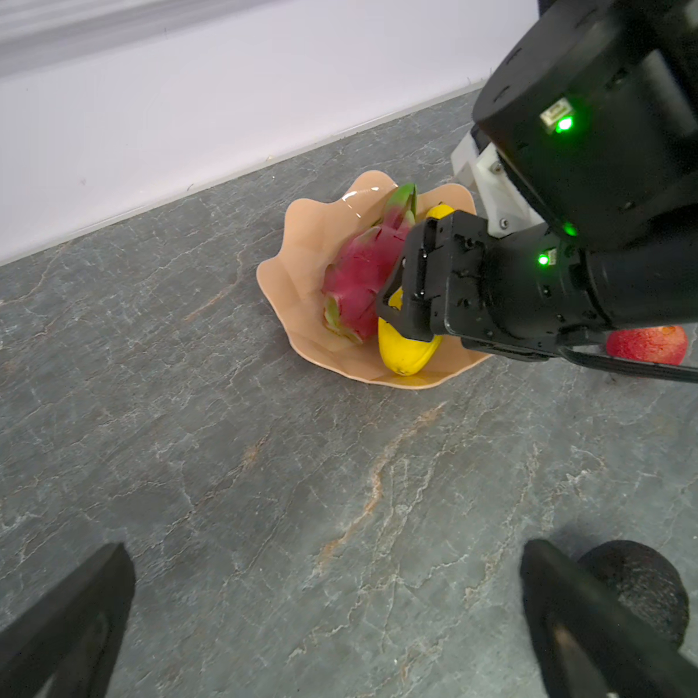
Which direction, left or right, would the small red apple located at [656, 345] travel in this view if relocated farther from the gripper on the same side? Answer in JSON.
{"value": "right"}
To push the small red apple located at [656, 345] off the farther of the photo's left and right edges, which side of it do I poke, right or left? Answer in JSON.
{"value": "right"}
Which word, left or right, makes 'the dragon fruit located at [358, 272] is not to the ___ of the gripper' false from the camera's view? Answer in JSON.
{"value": "right"}
If this image were rotated 180 degrees, which side of the dragon fruit located at [358, 272] would the gripper be on, right or left? Answer in JSON.
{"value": "right"}
